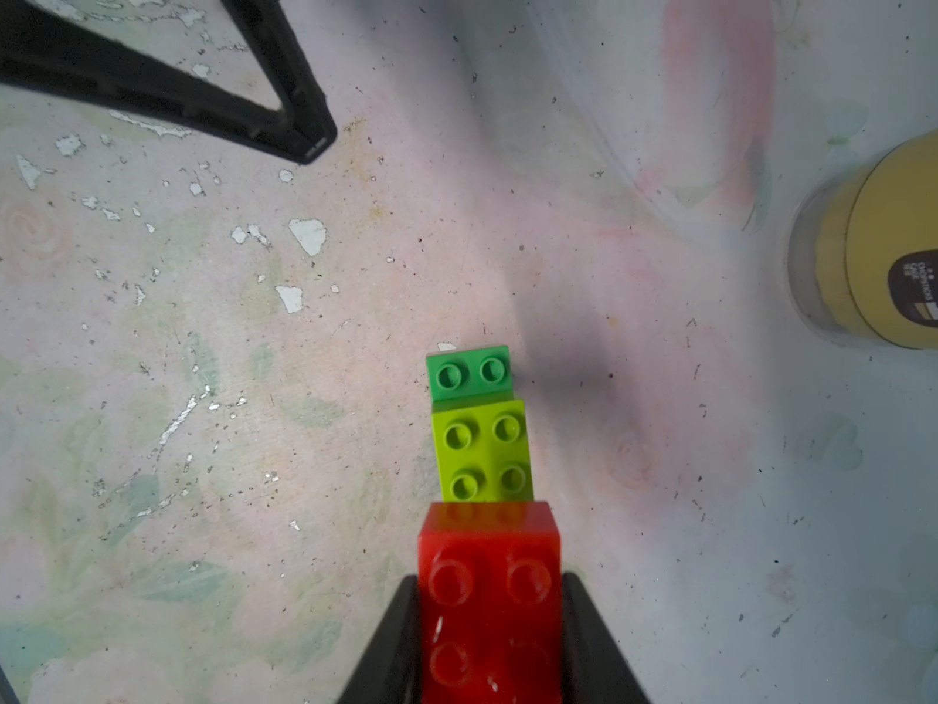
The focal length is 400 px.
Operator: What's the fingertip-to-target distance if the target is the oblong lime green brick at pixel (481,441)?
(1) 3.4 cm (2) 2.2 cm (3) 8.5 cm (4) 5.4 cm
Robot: (1) 3.4 cm
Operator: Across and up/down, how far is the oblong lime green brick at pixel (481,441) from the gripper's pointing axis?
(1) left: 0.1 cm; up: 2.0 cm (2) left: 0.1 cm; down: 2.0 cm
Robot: (1) left: 0.1 cm; up: 2.0 cm
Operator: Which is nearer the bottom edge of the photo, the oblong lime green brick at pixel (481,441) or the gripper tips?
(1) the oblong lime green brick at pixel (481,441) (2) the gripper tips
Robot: (2) the gripper tips
